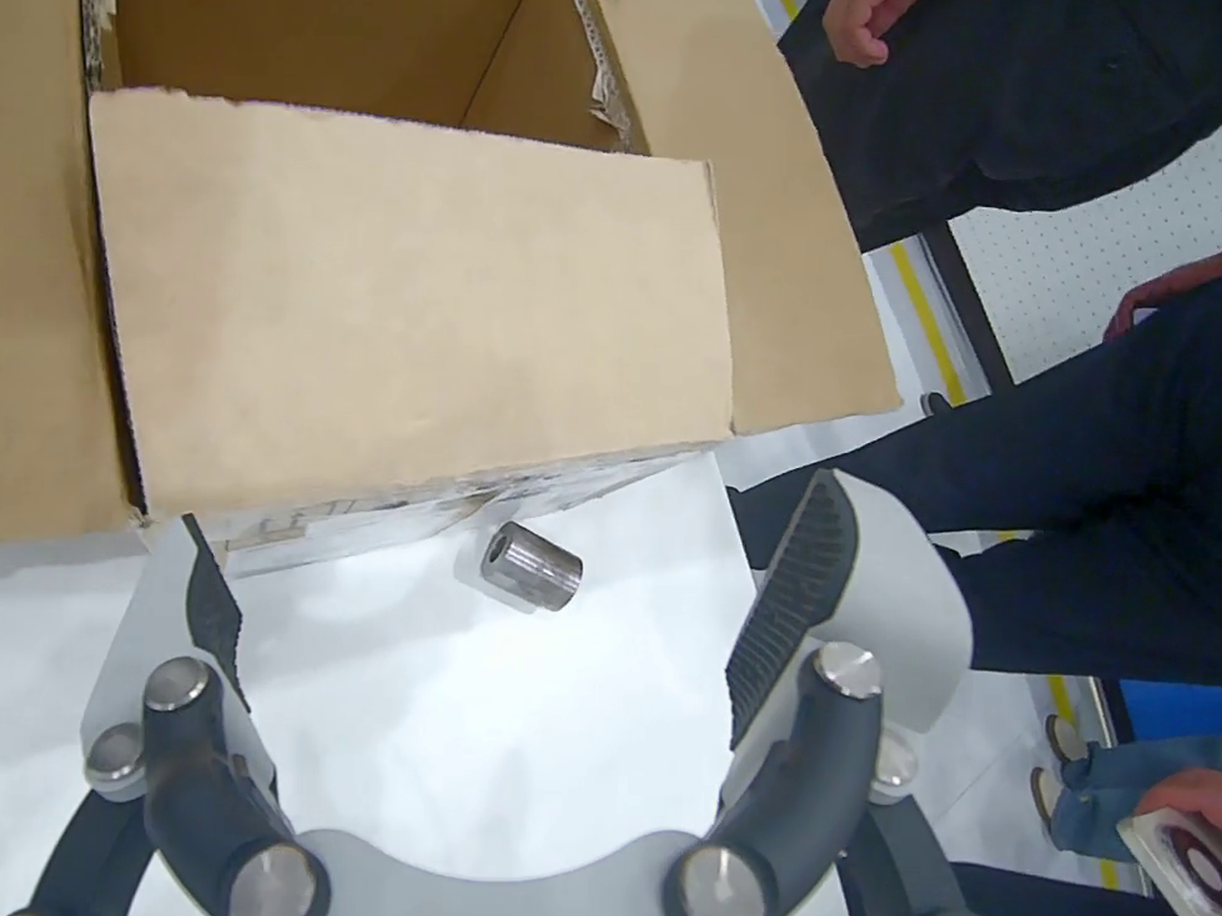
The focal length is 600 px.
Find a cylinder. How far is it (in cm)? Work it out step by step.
Position in the image: (532, 570)
Opposite edges: (487, 545), (575, 590)
Size in pixels = sqrt((575 - 487)**2 + (590 - 545)**2) = 99 px
Real size ~ 5.6 cm
Distance from the camera = focal length * real size / size in pixels = 600 * 5.6 / 99 = 33.9 cm
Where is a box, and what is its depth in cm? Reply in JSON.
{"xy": [395, 295], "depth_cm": 18.9}
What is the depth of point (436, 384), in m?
0.20
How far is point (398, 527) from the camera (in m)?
0.27
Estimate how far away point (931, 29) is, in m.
0.60
